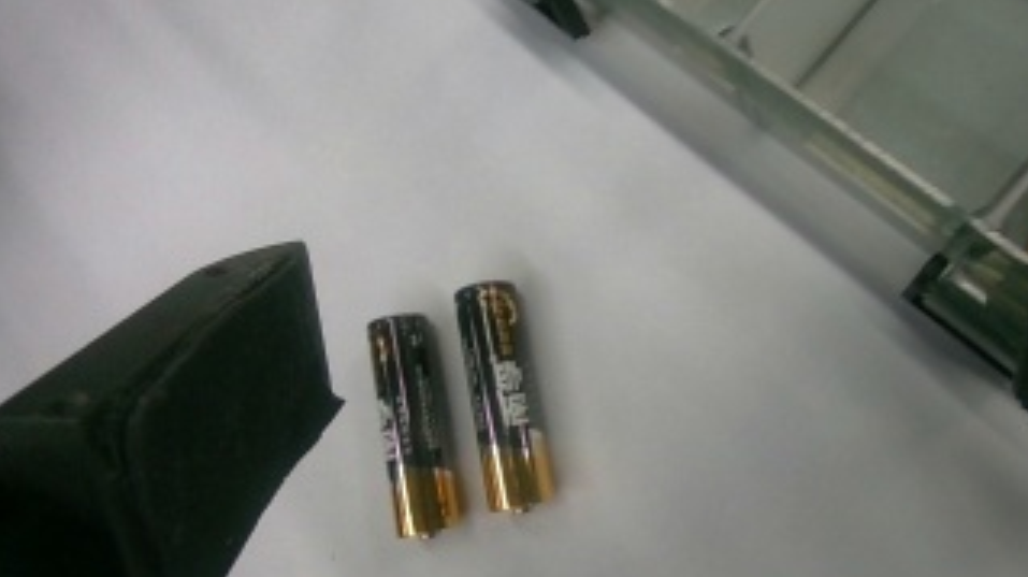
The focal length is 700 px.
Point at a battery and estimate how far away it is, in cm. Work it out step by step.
Pixel: (517, 462)
Edge pixels: (485, 281), (523, 510)
Apparent span = √((523 − 485)² + (510 − 281)²) = 232 px
True span ≈ 4.9 cm
Distance = focal length × true span ÷ apparent span = 700 × 4.9 ÷ 232 = 14.8 cm
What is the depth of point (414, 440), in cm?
15.4
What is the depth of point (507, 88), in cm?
17.3
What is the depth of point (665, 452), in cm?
14.8
